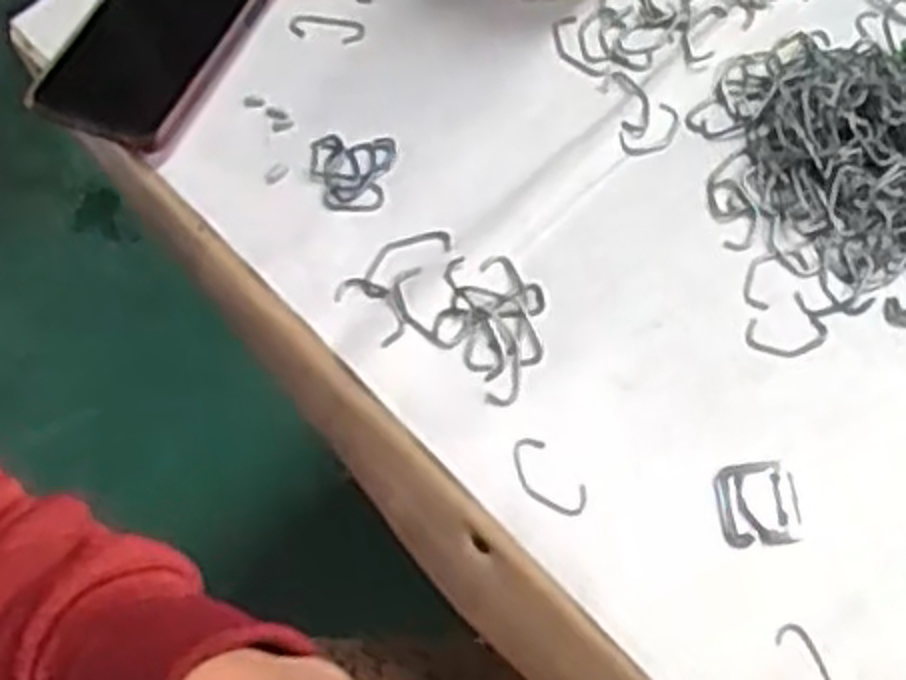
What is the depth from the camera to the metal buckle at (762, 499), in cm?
45.7
